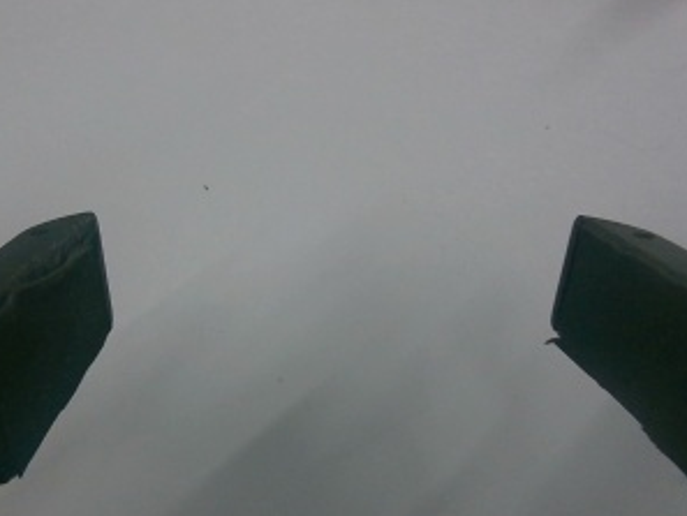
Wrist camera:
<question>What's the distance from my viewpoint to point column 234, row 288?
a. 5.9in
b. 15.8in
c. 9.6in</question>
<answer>a. 5.9in</answer>
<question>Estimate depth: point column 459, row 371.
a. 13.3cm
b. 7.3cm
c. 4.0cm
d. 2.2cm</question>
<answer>a. 13.3cm</answer>
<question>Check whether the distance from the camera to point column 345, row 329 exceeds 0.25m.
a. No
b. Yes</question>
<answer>a. No</answer>
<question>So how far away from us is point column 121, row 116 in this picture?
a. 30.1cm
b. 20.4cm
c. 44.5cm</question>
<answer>b. 20.4cm</answer>
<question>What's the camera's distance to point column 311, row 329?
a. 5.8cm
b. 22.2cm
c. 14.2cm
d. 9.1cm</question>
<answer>c. 14.2cm</answer>
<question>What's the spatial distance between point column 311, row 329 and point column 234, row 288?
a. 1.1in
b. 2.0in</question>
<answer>a. 1.1in</answer>
